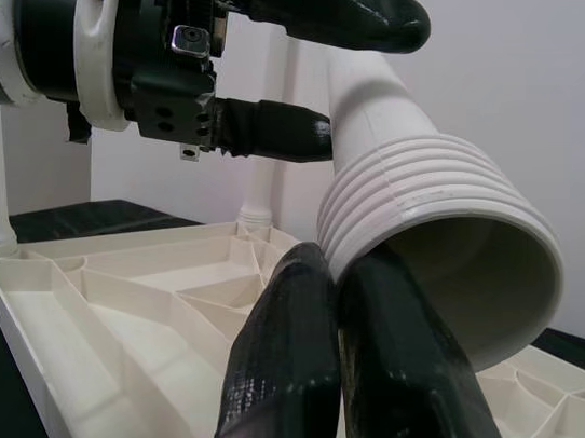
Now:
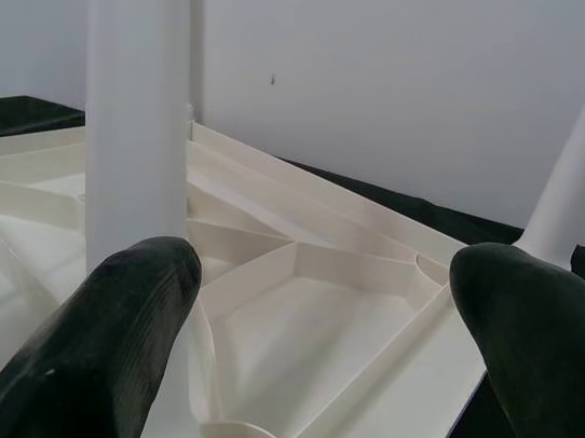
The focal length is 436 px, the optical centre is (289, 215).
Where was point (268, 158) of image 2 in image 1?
hidden
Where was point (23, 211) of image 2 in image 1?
[122, 304]
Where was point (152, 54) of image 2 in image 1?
moved
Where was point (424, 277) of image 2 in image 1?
[529, 397]
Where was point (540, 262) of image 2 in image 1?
on the gripper
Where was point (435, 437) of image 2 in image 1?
out of view
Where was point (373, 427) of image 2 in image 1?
out of view
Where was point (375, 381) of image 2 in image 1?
out of view
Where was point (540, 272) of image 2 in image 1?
on the gripper
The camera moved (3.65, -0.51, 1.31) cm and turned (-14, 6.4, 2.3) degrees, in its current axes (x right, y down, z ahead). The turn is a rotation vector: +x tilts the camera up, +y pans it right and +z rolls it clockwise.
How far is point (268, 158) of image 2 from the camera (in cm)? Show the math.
Same point in image 1: hidden, so can't triangulate
Depth by eye ~ 52.7 cm
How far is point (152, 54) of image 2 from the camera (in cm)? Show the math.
Same point in image 1: it moved, so can't triangulate
Depth by eye ~ 13.0 cm
